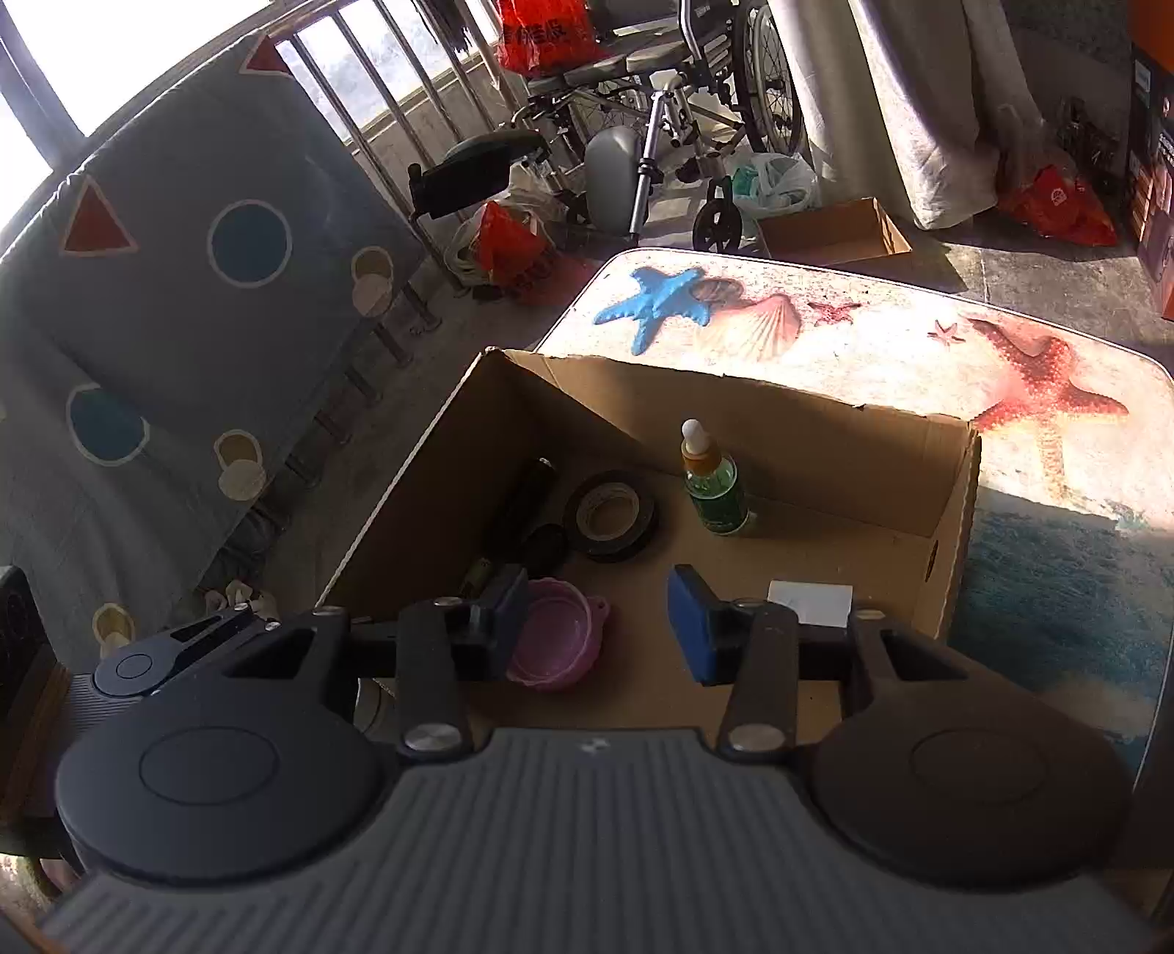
**Question:** How distant is the open cardboard box near column 843, row 448 from the patterned sheet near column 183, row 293?
a) 80cm b) 134cm
**Answer:** b

**Question:** How distant is the green dropper bottle near column 712, row 489 from the pink round dish near column 558, row 639?
a) 7cm b) 14cm c) 4cm
**Answer:** b

**Question:** Distance from camera: which is greater, the patterned sheet or the open cardboard box?
a) the patterned sheet b) the open cardboard box
**Answer:** a

**Question:** Please check if the black tape roll's width goes beyond 10cm.
a) No b) Yes
**Answer:** a

**Question:** Which is closer: the green dropper bottle, the black tape roll?
a) the black tape roll b) the green dropper bottle
**Answer:** b

**Question:** Tell me how wide the green dropper bottle is.
a) 3cm b) 5cm
**Answer:** a

**Question:** If I'm looking through this camera, how far away is the pink round dish?
a) 35cm b) 15cm c) 23cm
**Answer:** a

